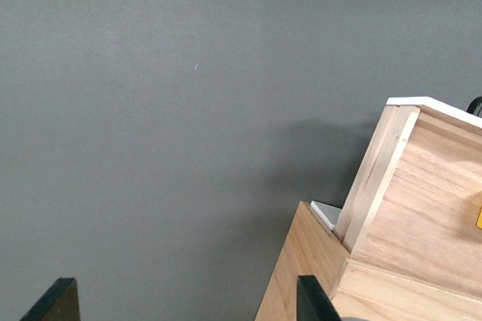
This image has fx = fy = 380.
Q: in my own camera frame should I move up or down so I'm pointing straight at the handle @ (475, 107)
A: up
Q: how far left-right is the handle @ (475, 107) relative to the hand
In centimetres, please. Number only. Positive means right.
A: +30.1
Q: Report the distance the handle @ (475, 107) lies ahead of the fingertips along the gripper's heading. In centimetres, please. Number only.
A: 25.9
